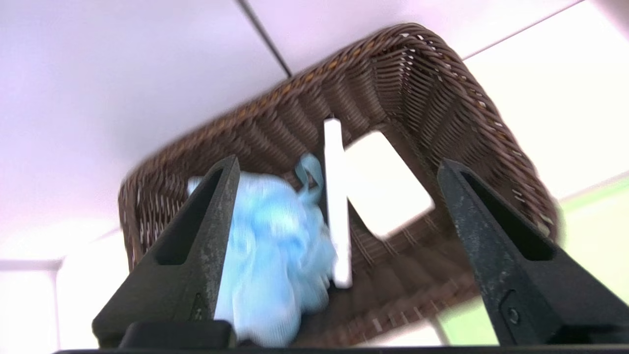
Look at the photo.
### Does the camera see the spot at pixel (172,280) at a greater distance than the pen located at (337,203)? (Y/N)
N

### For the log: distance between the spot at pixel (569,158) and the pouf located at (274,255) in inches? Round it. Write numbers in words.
Eleven inches

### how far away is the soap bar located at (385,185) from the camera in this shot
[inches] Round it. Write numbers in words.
Eleven inches

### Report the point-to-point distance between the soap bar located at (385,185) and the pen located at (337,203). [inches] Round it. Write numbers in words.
Two inches

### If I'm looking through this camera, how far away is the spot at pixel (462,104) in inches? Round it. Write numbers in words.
Nine inches

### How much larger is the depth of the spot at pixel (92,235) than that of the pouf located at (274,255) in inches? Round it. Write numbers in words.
Seven inches

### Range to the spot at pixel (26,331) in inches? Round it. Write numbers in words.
Fourteen inches

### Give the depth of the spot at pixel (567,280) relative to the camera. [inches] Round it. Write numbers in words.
Three inches

